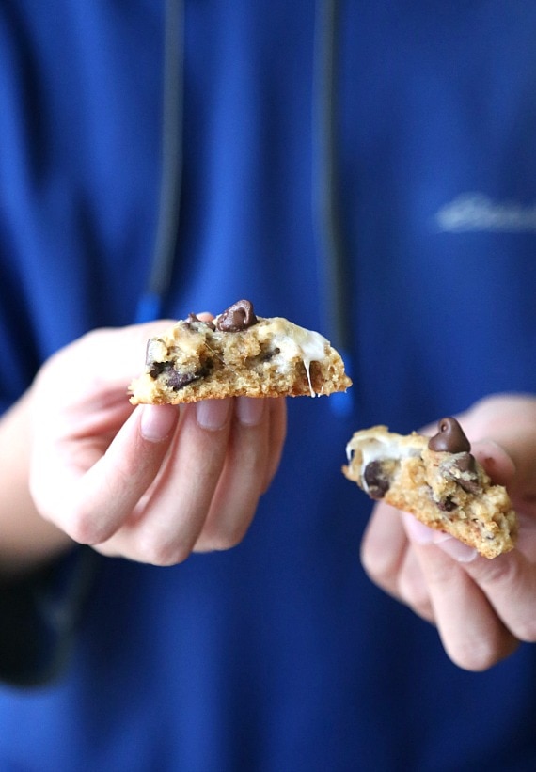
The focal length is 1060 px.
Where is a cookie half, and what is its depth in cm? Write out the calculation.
Position in the image: (238, 360)
Opposite edges: (146, 364), (339, 356)
Span in pixels = √((339 - 146)² + (364 - 356)²) = 193 px
True span ≈ 6.7 cm
Depth = focal length · true span / span in pixels = 1060 · 6.7 / 193 = 36.8 cm
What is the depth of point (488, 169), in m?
0.514
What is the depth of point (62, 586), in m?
0.502
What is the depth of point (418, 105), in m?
0.510
